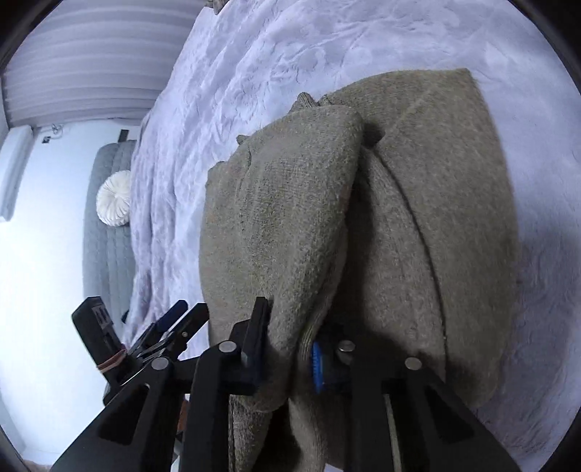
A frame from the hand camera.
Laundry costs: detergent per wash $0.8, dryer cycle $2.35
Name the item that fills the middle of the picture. Olive-green cloth or garment
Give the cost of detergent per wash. Detergent costs $0.8 per wash.
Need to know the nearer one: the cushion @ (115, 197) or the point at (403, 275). The point at (403, 275).
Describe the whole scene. A black gripper is over a dark olive piece of fabric, part of which is bunched up and part lying flatter on a pale, wrinkled sheet. To the left, a warped view of the room shows grey upholstered seating with a round white pleated cushion.
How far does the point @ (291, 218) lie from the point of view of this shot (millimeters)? 101 mm.
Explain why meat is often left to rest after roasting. Resting helps the meat hold on to more of its juices when it is sliced.
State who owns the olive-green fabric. I can't tell from the photo who owns it.
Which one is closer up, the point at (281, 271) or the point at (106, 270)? The point at (281, 271).
